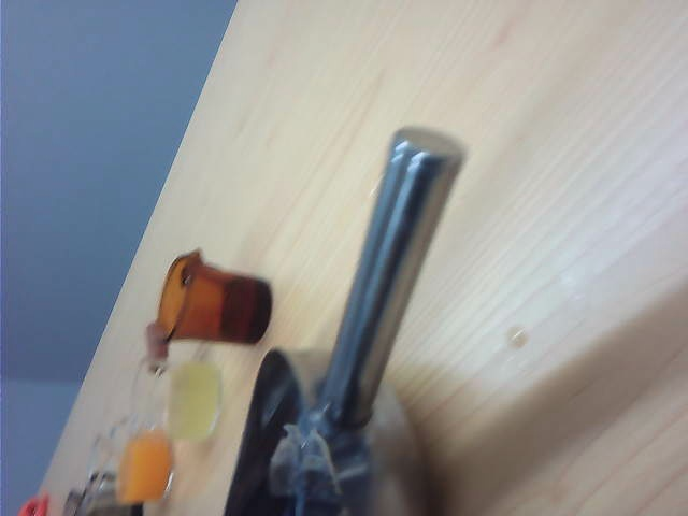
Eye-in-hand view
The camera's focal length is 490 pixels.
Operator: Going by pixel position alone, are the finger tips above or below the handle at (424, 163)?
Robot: below
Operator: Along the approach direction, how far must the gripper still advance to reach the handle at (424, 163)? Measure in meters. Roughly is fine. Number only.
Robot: 0.04
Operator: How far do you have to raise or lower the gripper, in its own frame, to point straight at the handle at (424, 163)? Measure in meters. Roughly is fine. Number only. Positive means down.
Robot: -0.04
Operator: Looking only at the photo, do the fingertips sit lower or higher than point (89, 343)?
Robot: lower
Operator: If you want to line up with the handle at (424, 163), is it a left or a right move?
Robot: right
